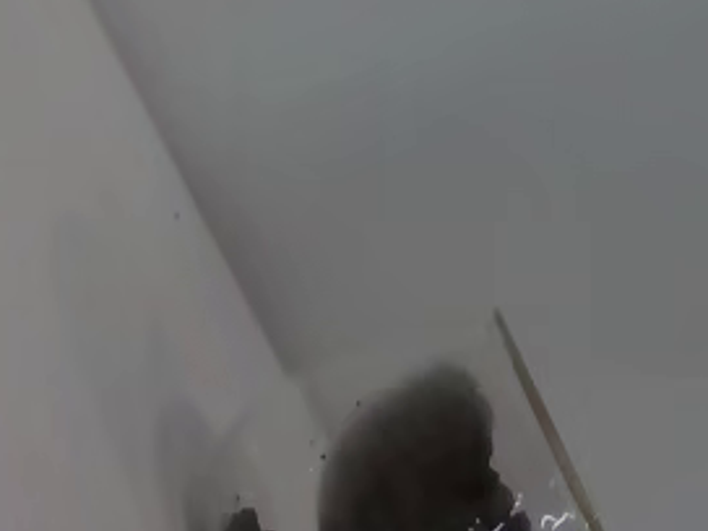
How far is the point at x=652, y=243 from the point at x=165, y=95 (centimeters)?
18.0
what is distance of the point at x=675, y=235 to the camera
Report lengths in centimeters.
56.8
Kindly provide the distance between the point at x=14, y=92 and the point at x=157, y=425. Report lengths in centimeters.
7.9
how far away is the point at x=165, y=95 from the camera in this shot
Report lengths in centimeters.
53.0
